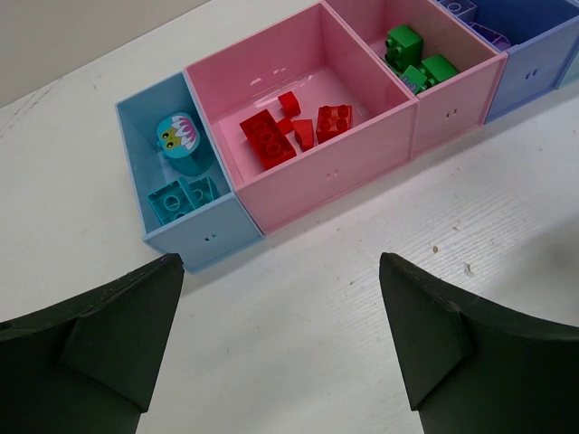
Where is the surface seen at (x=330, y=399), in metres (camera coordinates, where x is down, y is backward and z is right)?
(0.123, -0.245, 0.027)

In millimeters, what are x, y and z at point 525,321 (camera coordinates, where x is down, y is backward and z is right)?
(21, -75, 50)

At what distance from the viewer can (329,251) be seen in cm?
29.6

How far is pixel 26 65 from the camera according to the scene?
0.489 metres

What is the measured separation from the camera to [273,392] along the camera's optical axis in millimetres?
255

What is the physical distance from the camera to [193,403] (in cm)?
26.4

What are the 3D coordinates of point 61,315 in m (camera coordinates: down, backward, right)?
(0.022, -0.083, -0.055)

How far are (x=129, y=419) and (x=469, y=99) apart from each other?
0.997 feet

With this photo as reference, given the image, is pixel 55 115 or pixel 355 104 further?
pixel 55 115

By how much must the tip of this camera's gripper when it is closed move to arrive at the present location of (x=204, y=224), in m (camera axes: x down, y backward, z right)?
(-0.014, -0.115, -0.059)

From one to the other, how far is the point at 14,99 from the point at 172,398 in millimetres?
509

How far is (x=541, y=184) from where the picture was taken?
0.282 meters

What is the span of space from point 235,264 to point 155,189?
10.2 centimetres

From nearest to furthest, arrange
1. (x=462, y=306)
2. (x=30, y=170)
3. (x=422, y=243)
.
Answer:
1. (x=462, y=306)
2. (x=422, y=243)
3. (x=30, y=170)

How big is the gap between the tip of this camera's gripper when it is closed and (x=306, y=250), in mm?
153

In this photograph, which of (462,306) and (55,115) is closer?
(462,306)

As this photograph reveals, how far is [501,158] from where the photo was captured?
0.985 feet

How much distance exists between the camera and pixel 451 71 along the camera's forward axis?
1.022 feet

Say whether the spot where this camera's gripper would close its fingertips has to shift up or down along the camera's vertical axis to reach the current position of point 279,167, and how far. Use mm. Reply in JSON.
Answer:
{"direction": "up", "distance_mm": 55}

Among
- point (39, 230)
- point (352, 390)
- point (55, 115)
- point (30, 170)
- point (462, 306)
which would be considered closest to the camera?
point (462, 306)

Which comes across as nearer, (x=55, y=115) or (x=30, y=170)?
(x=30, y=170)

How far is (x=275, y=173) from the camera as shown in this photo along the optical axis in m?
0.253

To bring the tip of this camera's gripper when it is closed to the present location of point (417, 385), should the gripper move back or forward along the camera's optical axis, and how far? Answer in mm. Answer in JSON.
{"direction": "back", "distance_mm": 45}

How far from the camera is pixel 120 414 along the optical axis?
3.83 inches

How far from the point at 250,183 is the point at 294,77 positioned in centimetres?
19.4

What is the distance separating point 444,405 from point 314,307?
0.194 meters

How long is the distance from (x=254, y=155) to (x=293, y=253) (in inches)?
4.52
